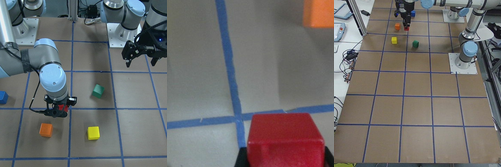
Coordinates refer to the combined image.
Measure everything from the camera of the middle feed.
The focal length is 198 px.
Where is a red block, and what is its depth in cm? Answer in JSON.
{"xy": [285, 147], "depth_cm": 12.3}
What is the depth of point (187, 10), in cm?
20.4
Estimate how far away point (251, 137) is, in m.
0.13
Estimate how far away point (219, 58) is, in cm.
21.8
